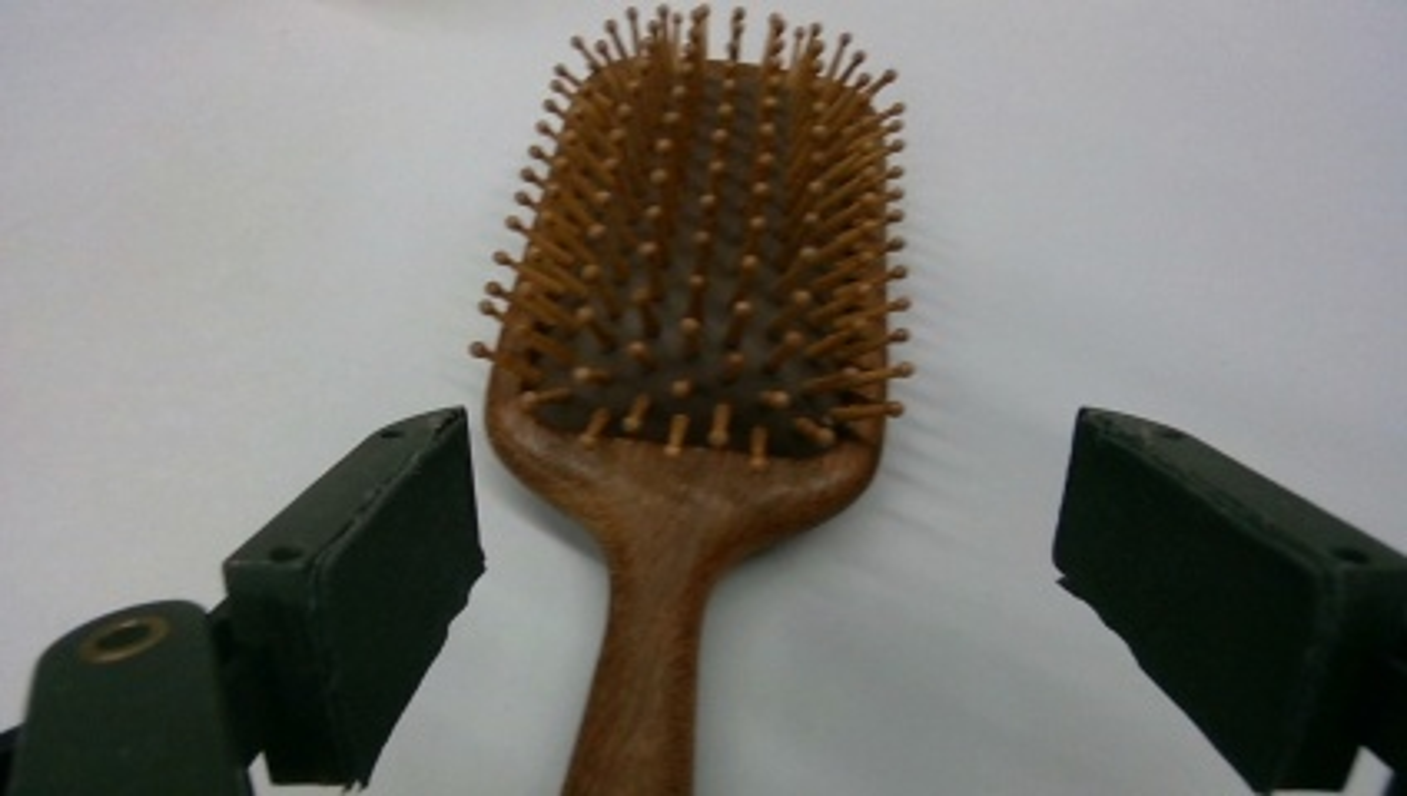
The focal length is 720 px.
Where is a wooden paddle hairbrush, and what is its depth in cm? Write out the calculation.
Position in the image: (685, 409)
Edge pixels: (485, 408), (882, 392)
Span in pixels = √((882 - 485)² + (408 - 392)²) = 397 px
Actual span ≈ 8.0 cm
Depth = focal length × actual span / span in pixels = 720 × 8.0 / 397 = 14.5 cm
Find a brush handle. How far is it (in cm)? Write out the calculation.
Position in the image: (632, 757)
Edge pixels: (595, 676), (695, 686)
Span in pixels = √((695 - 595)² + (686 - 676)²) = 100 px
Actual span ≈ 1.7 cm
Depth = focal length × actual span / span in pixels = 720 × 1.7 / 100 = 12.2 cm
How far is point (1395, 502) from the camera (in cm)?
15.8
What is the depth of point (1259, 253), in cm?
19.0
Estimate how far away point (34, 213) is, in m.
0.182
